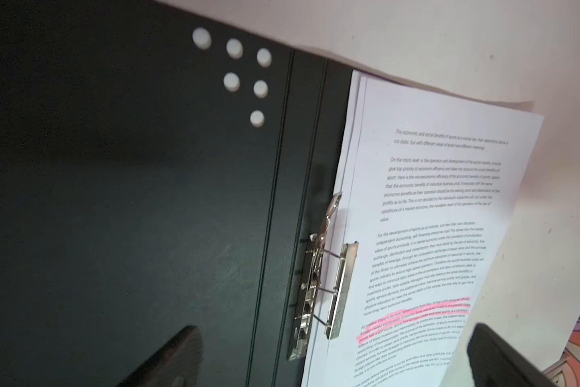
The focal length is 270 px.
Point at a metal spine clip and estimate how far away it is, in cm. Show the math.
Position in the image: (310, 287)
Opposite edges: (302, 273), (349, 284)
Size in pixels = sqrt((349 - 302)^2 + (284 - 273)^2) = 48 px
Actual size: about 3.4 cm
Depth = focal length * actual size / size in pixels = 270 * 3.4 / 48 = 19.1 cm
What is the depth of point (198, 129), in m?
0.136
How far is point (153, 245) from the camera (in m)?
0.141
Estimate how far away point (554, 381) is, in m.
0.644
